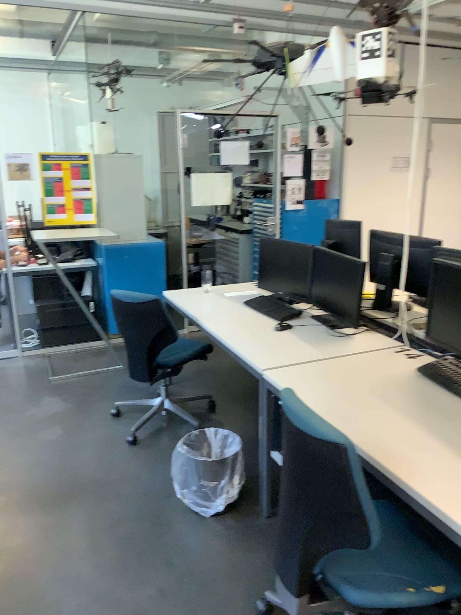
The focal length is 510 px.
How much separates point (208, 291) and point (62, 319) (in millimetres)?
1639

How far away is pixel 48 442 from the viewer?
306 cm

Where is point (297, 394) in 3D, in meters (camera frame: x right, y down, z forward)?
(0.27, 0.37, 2.02)

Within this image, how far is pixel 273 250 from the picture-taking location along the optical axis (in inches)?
136

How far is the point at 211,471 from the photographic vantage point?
7.89ft

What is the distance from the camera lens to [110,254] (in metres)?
4.69

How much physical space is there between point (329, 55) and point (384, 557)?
7.04 ft

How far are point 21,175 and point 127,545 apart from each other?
313 cm

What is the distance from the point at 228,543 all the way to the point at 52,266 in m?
3.06

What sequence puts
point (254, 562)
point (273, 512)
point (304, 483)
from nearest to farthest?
point (304, 483) → point (254, 562) → point (273, 512)

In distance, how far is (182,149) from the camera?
184 inches

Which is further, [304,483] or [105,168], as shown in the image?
[105,168]

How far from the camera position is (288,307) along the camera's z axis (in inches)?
122

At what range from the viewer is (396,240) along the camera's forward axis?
3.10 meters

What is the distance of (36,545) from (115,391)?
1.55 m

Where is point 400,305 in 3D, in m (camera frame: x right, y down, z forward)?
(0.98, 0.02, 2.93)

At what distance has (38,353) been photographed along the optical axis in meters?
4.47

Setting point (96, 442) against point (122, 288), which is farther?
point (122, 288)

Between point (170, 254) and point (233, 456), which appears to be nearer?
point (233, 456)

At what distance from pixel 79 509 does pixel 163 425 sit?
0.86 metres

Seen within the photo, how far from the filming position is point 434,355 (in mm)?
2281

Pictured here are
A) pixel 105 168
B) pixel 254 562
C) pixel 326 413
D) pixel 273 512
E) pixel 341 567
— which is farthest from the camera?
pixel 105 168

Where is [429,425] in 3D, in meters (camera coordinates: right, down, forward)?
(0.69, 0.43, 1.77)
